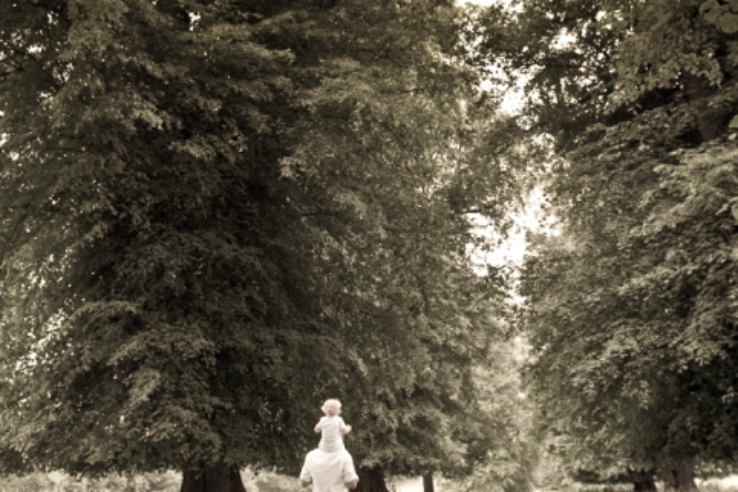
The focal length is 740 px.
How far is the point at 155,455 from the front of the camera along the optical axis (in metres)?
14.9

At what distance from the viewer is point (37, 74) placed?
14.3 m

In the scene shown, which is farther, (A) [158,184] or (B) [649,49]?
(A) [158,184]

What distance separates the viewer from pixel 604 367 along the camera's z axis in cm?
1351

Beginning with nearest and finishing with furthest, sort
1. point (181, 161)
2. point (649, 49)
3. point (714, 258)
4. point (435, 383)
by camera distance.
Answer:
point (649, 49) < point (714, 258) < point (181, 161) < point (435, 383)

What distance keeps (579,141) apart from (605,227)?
255 cm

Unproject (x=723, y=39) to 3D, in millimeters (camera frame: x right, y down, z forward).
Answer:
(6593, -3841, 13504)

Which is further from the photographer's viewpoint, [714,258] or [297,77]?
[297,77]

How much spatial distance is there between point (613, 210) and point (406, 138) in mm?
4566

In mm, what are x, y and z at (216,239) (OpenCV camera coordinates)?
(-3158, -128, 15390)

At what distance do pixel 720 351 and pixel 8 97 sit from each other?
1377 cm

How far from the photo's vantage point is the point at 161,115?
13.9 meters

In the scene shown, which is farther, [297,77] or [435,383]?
[435,383]

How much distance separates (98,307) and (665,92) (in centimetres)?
1319

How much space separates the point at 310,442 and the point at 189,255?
5406 mm

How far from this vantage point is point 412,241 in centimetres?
1653

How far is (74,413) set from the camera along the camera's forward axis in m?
15.0

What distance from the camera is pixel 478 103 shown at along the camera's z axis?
18.0m

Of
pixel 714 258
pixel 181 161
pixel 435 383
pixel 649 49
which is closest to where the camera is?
pixel 649 49

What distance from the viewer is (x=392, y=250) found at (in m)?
16.6

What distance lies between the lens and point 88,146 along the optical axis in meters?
14.0

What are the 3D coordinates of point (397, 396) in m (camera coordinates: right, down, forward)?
(0.98, 5.14, 25.20)

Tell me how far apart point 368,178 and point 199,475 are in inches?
313
